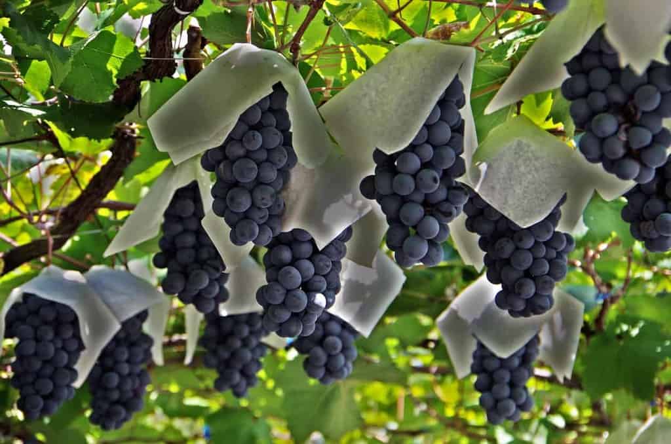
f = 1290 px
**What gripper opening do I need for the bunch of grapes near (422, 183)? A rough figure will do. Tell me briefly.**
Maybe 0.1 m.

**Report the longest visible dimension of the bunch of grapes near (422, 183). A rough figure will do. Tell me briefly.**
It comes to about 0.2 m.

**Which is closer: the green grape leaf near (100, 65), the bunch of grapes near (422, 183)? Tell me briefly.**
The bunch of grapes, by the look of it.

